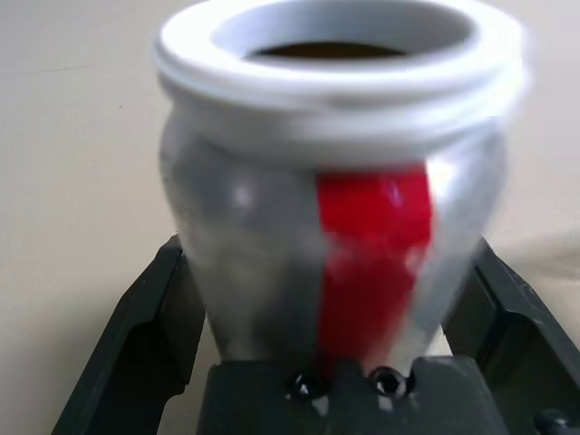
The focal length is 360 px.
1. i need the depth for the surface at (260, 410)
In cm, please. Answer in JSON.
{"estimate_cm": 5.6}
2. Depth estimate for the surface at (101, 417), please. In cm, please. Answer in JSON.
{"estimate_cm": 6.2}
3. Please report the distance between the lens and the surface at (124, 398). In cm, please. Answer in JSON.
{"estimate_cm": 7.0}
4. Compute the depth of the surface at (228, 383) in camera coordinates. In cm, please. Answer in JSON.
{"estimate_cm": 6.1}
